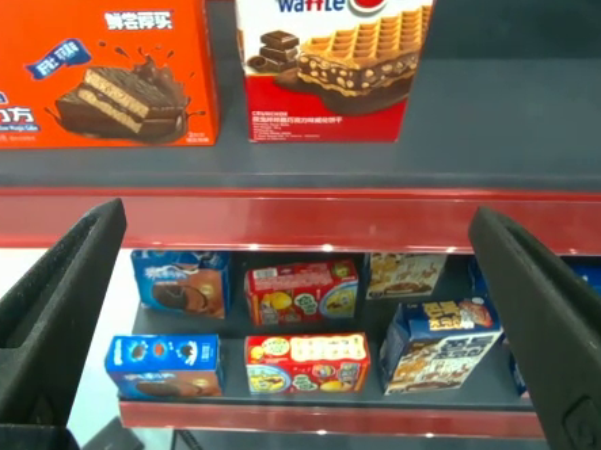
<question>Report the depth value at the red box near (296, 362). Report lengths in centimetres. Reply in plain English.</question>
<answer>The red box near (296, 362) is at a depth of 52.3 centimetres.</answer>
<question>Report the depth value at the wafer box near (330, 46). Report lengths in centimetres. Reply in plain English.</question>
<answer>The wafer box near (330, 46) is at a depth of 23.4 centimetres.</answer>
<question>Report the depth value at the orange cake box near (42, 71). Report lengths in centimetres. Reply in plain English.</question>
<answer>The orange cake box near (42, 71) is at a depth of 24.9 centimetres.</answer>
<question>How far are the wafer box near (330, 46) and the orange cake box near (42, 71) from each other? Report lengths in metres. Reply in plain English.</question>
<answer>The orange cake box near (42, 71) lies at a distance from the wafer box near (330, 46) of about 0.156 metres.</answer>
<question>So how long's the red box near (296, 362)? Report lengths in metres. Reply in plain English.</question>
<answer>The length of the red box near (296, 362) is about 0.140 metres.</answer>
